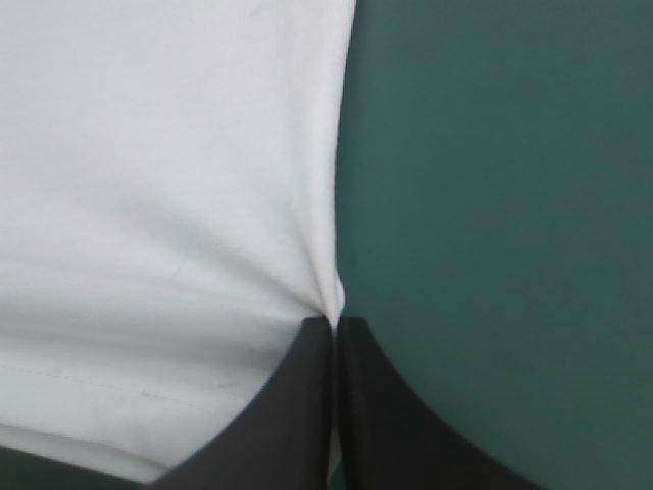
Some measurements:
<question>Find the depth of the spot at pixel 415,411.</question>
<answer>Approximately 3.1 inches.</answer>
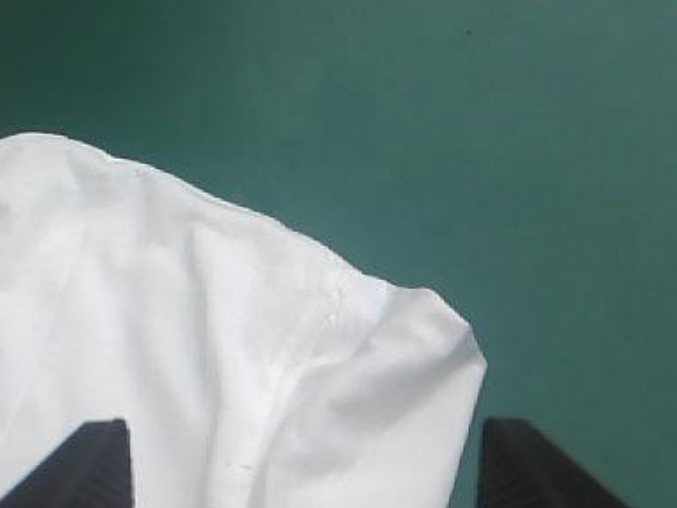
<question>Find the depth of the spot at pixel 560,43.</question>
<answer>Approximately 20.7 inches.</answer>
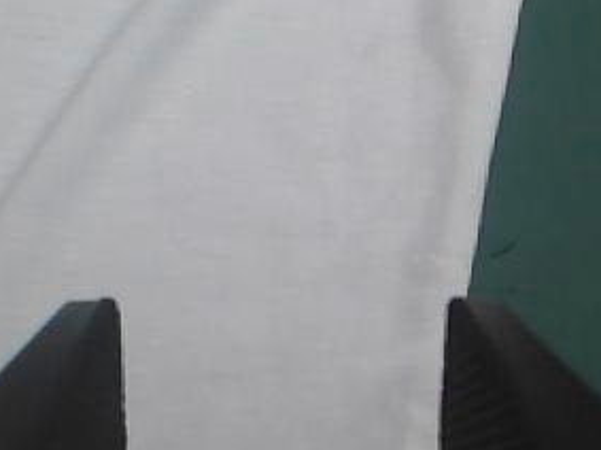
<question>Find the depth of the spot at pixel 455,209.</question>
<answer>Approximately 11.0 inches.</answer>
